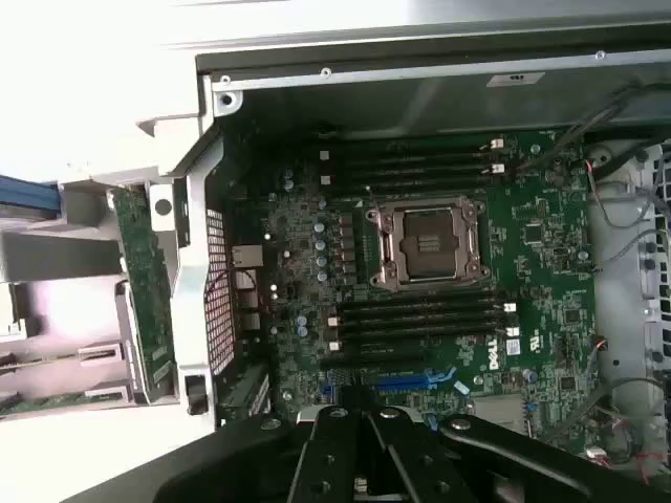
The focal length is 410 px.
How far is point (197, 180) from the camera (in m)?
0.219
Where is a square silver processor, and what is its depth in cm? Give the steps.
Location: (430, 248)
Opposite edges: (380, 247), (477, 239)
Size in pixels = √((477 - 380)² + (247 - 239)²) = 97 px
Physical size ≈ 8.3 cm
Distance from the camera = focal length × physical size / size in pixels = 410 × 8.3 / 97 = 35.1 cm
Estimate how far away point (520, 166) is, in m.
0.324
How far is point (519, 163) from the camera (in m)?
0.354
